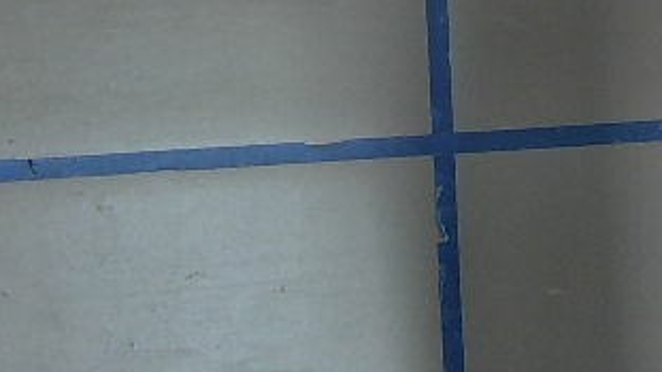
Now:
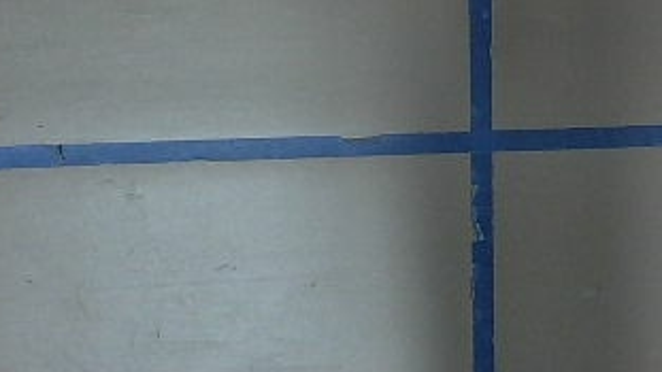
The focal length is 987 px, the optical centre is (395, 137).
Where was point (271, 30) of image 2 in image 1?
[233, 41]
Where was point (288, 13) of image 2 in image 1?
[249, 24]
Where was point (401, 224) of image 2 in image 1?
[367, 227]
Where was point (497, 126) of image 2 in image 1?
[458, 128]
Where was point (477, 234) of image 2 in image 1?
[443, 236]
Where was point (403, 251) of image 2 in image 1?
[370, 255]
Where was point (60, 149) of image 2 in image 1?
[31, 164]
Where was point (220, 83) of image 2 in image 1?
[185, 95]
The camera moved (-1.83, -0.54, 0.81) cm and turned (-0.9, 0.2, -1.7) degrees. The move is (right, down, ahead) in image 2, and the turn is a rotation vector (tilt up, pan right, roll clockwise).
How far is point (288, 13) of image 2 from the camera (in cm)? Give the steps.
Match in image 1: (249, 24)
Lens distortion: small
Without the rotation = (249, 24) rotated by (0.9, -0.2, 1.7) degrees = (249, 4)
Shift in x = 249 - 288 = -39 px
Pixels from centre = 249 - 395 = -146 px
Depth = (focal length * move right - pixels from centre * move ahead) / shift = (987 * (-1.83) - (-146) * 0.81) / (-39) = (-1806.21 - (-118.26)) / (-39) = -1687.95 / (-39) = 43.3 cm
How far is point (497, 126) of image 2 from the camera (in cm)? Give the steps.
Match in image 1: (458, 128)
Lens distortion: small
Without the rotation = (458, 128) rotated by (0.9, -0.2, 1.7) degrees = (455, 114)
Shift in x = 455 - 497 = -42 px
Pixels from centre = 455 - 395 = 60 px
Depth = (focal length * move right - pixels from centre * move ahead) / shift = (987 * (-1.83) - 60 * 0.81) / (-42) = (-1806.21 - 48.6) / (-42) = -1854.81 / (-42) = 44.2 cm
